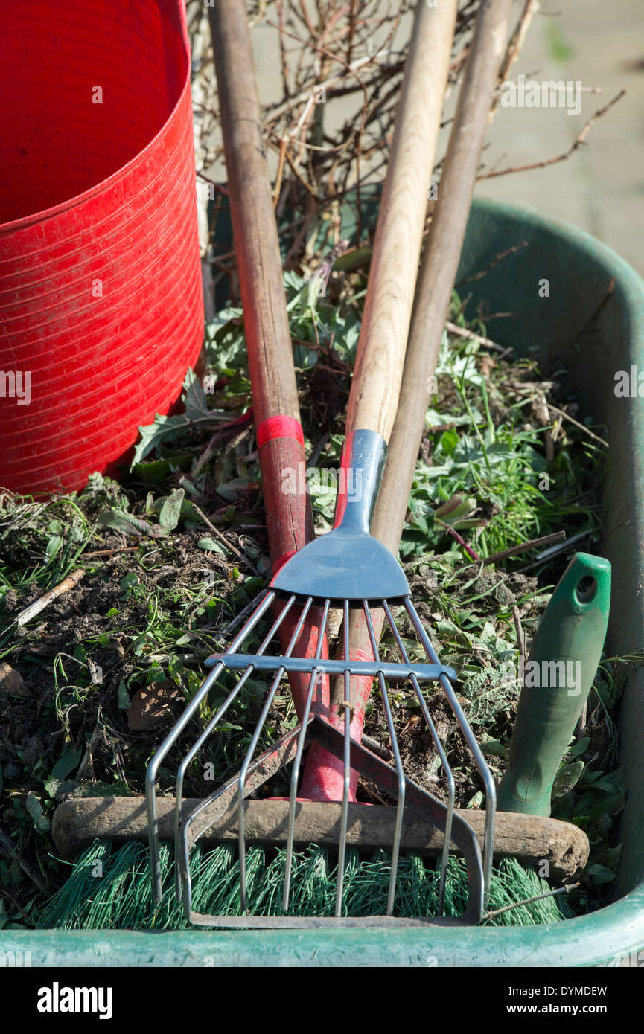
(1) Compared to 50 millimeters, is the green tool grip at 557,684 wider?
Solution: No.
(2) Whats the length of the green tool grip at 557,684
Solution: close to 129 millimeters
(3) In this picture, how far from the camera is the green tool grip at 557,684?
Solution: About 653 millimeters.
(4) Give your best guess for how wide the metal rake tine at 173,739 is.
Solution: Something like 4 millimeters.
